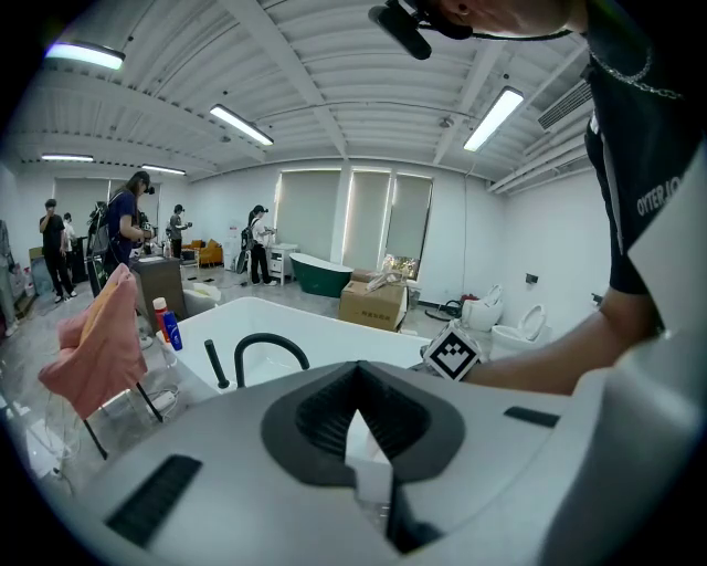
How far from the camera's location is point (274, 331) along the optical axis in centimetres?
115.1

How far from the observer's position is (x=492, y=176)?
2.223 m

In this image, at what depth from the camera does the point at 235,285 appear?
2872mm

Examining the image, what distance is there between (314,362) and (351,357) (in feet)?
0.917

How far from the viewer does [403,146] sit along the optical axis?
94.50 inches

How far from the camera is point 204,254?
3.529 meters

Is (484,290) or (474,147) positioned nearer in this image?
(474,147)

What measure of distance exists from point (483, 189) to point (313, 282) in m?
3.778

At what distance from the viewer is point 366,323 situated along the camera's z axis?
6.758ft

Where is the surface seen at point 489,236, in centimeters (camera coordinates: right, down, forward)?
(267.1, -93.5, 270.5)

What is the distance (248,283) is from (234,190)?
9.156 ft

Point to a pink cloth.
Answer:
[102, 345]

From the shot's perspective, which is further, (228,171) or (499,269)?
(228,171)

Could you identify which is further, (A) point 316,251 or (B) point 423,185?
(A) point 316,251

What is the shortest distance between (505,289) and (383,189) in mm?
3030

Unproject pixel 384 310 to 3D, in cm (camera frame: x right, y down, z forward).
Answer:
(35.7, 32.3, 195.2)

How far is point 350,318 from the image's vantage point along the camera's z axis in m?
2.089

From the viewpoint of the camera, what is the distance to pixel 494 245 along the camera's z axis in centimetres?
271.5
